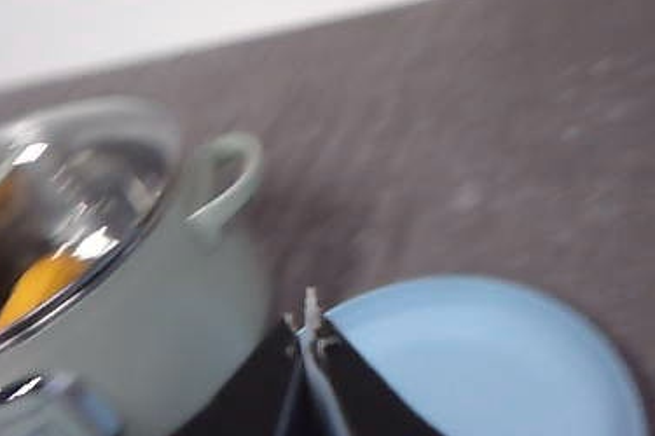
If the two vertical halves of the frame changed places, would the lid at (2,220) be found to the left of the centre line? Answer: no
If this photo were printed on thin paper, held up to a light and viewed from the back, on which side would the lid be: left or right? Answer: right
For someone facing the lens head-on, which arm, right or left, would have to reach across their body to touch the plate at (503,368)? Answer: right
